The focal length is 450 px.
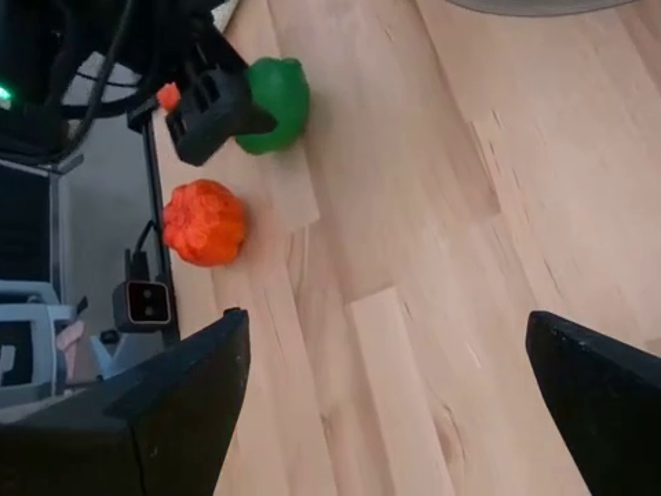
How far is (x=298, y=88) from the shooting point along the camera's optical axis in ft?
1.264

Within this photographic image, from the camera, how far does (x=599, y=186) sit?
0.886 feet

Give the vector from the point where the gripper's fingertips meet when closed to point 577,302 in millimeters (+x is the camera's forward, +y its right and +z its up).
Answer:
(158, 136, -14)

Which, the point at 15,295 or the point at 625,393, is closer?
the point at 625,393

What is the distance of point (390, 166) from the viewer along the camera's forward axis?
357 mm

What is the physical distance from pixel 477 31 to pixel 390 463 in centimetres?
32.7

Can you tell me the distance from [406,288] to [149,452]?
0.918ft

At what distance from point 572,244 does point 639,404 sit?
0.758 ft

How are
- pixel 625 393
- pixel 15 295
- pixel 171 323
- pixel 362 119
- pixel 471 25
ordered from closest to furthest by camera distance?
pixel 625 393
pixel 471 25
pixel 362 119
pixel 171 323
pixel 15 295

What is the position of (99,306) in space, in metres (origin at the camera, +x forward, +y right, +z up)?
(2.041, -1.029, -0.262)

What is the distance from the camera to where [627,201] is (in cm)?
26.0

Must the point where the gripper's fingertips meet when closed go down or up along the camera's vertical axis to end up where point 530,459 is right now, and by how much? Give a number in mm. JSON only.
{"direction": "down", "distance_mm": 111}

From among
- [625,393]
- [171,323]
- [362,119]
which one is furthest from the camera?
[171,323]

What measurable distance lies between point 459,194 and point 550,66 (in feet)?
0.347

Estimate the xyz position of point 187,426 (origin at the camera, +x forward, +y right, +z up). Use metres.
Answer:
(0.074, -0.023, -0.029)

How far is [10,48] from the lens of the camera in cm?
21.0

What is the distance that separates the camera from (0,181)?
7.266 feet

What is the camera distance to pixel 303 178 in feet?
1.326

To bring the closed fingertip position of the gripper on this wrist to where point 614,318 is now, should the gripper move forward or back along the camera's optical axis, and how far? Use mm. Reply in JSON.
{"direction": "forward", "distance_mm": 146}

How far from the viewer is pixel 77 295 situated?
2.161 metres

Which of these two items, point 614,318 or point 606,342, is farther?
point 614,318

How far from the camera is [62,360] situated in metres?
1.281

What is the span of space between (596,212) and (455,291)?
10.3 centimetres

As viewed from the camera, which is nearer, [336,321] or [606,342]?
[606,342]

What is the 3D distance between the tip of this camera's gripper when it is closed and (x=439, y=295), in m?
0.218

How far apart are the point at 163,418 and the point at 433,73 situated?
1.125 ft

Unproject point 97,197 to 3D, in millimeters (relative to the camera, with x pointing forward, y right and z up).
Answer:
(2209, -1125, 243)
